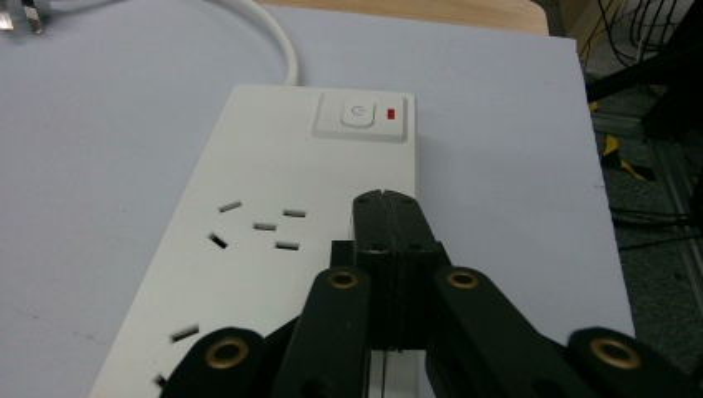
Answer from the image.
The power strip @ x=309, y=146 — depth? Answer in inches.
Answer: Looks like 5.6 in.
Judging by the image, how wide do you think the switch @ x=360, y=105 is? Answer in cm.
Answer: I'd say 1.2 cm.
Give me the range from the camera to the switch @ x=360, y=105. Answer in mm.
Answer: That's 153 mm.
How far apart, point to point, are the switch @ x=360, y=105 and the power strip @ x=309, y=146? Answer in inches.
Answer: About 1.2 in apart.
